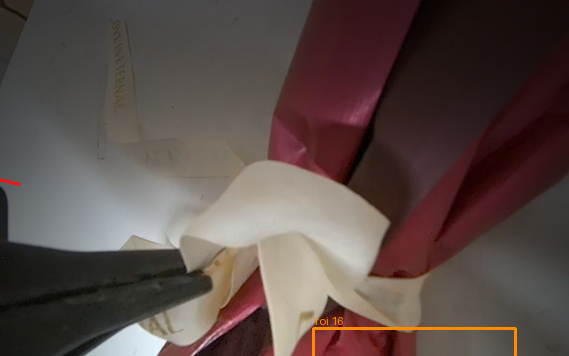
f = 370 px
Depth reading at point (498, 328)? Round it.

0.13 m

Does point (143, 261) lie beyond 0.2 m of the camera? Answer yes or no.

no

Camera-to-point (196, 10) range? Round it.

0.27 m

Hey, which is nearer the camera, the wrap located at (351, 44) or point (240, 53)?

the wrap located at (351, 44)

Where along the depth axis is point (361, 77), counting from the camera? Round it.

0.11 m

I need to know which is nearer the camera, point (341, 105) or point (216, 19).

point (341, 105)

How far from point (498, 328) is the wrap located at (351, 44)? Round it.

0.10 m

